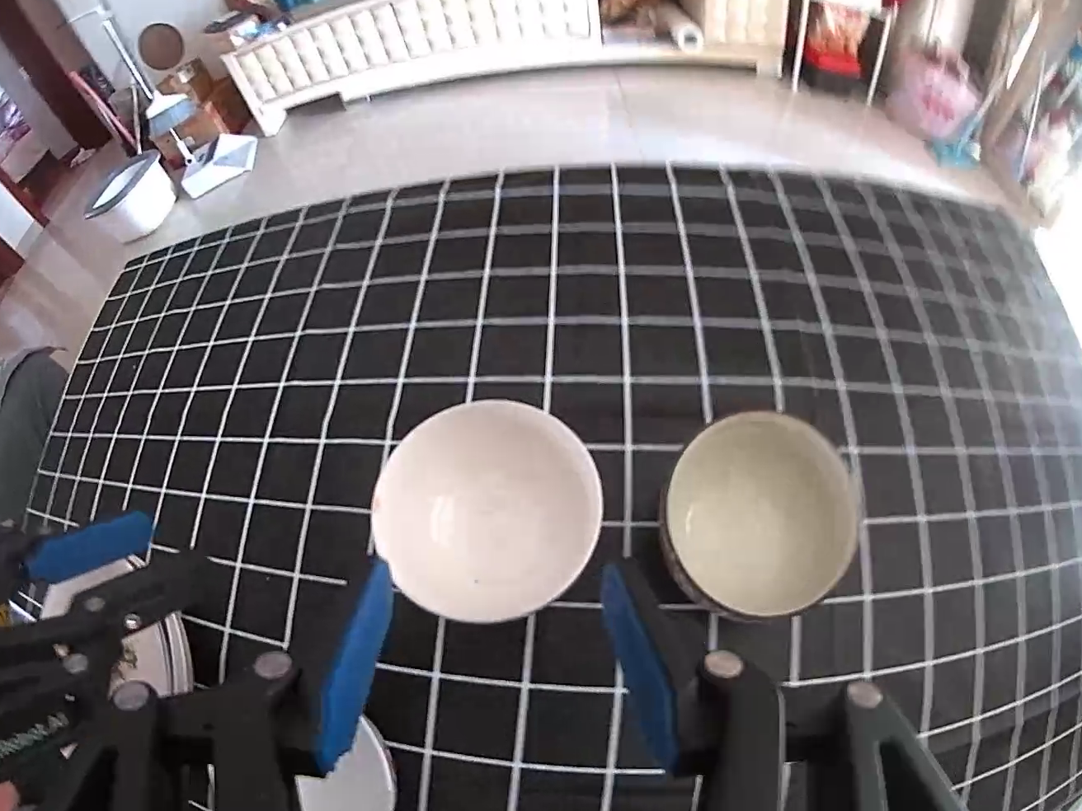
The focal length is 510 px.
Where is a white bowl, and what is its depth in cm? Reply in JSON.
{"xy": [486, 508], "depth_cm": 27.7}
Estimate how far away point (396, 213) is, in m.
0.420
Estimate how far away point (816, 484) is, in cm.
21.8
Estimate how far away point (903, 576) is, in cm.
22.5
